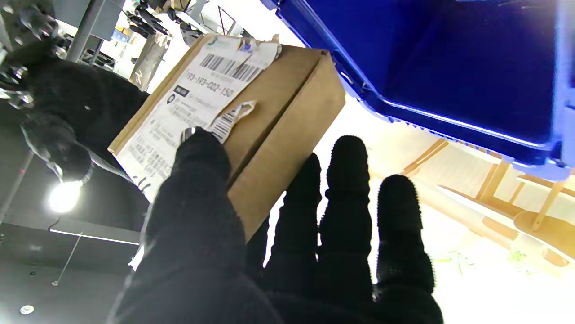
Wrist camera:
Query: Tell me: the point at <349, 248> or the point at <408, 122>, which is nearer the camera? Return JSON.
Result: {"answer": "point at <349, 248>"}
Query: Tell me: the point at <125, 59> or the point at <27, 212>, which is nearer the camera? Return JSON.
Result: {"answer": "point at <27, 212>"}
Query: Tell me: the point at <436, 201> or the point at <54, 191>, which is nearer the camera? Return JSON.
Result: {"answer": "point at <436, 201>"}
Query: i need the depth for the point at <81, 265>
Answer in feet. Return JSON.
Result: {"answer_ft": 9.5}
